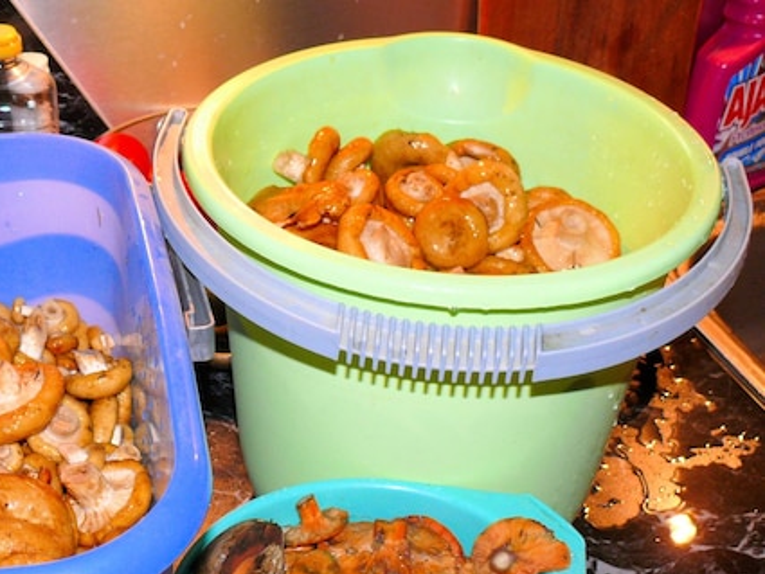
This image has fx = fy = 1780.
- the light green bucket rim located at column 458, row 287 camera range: 86.7 cm
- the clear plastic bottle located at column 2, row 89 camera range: 121.0 cm
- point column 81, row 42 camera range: 123.7 cm
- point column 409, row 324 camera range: 87.6 cm
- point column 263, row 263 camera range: 91.8 cm
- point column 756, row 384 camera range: 115.7 cm
